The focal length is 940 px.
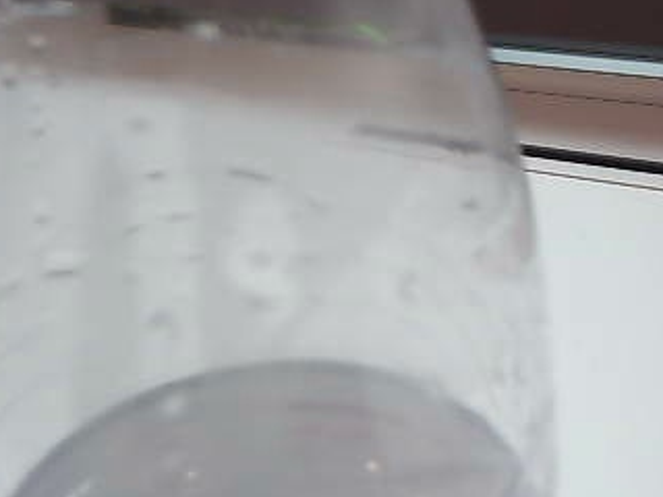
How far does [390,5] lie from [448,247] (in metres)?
0.26

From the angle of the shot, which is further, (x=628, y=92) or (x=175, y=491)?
(x=628, y=92)

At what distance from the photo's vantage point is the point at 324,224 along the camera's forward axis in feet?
1.49

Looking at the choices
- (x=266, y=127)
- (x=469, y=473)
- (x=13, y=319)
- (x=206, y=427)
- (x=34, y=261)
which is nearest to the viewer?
(x=469, y=473)

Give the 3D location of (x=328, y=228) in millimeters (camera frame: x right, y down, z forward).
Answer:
(-1, -9, 451)

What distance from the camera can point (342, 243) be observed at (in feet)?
1.44

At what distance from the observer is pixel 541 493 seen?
0.927 feet

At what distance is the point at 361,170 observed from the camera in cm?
49.9

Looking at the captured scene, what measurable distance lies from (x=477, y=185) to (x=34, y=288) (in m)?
0.22

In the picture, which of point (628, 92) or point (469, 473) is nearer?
point (469, 473)

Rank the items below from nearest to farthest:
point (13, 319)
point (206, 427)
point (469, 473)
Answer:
point (469, 473)
point (206, 427)
point (13, 319)

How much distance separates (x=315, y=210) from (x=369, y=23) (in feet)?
0.70

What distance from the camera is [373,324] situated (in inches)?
14.97

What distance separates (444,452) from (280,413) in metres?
0.06

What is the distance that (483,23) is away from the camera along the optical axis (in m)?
0.64

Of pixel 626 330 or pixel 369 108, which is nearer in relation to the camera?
pixel 626 330

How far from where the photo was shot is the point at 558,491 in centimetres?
28.2

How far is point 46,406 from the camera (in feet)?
1.15

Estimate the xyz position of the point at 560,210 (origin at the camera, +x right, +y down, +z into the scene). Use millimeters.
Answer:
(110, -18, 449)

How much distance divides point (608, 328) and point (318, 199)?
0.17 m

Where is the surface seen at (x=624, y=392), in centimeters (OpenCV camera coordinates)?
(10.3, 5.0, 32.2)

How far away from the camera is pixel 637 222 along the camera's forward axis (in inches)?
17.01

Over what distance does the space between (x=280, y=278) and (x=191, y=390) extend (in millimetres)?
84
